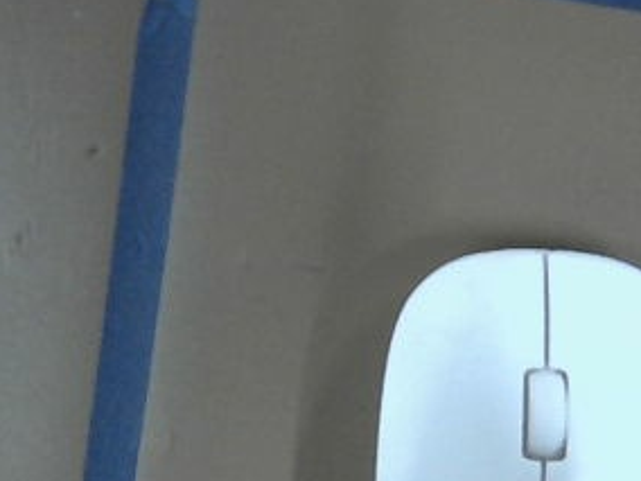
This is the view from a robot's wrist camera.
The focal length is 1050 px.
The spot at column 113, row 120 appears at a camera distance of 19.8 centimeters.
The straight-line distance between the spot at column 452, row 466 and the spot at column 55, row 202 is 8.8 centimeters.
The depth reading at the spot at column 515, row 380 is 18.3 centimeters.
